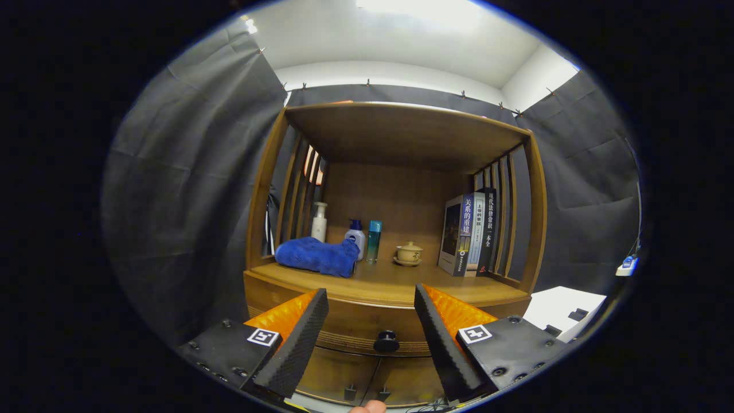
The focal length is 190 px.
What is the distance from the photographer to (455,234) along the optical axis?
18.18 inches

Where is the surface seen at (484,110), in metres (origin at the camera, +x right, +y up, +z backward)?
(0.935, 0.938, -1.104)

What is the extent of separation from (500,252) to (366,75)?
1.766 metres

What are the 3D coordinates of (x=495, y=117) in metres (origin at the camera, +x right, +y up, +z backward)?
(1.029, 0.881, -1.088)

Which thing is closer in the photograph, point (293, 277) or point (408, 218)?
point (293, 277)

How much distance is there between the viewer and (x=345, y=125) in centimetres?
39.1

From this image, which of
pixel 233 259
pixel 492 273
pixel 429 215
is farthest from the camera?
pixel 233 259

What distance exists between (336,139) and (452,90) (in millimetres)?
1433

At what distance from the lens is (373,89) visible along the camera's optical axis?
1.177 meters

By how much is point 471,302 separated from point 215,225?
1017 millimetres

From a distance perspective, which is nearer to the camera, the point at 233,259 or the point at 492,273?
the point at 492,273

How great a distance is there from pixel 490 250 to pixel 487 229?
0.069 m

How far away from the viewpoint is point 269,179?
323 millimetres

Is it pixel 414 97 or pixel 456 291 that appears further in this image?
pixel 414 97

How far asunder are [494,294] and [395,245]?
38.6 cm

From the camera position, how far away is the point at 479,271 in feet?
1.322

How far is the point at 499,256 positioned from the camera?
0.376 m

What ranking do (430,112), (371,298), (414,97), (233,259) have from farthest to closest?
(414,97) → (233,259) → (430,112) → (371,298)

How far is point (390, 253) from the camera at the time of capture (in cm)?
60.7

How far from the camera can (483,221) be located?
16.49 inches

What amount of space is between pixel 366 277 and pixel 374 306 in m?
0.137

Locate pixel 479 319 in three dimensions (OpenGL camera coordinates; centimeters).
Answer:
(6.1, -7.3, -7.2)

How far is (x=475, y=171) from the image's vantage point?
566 mm
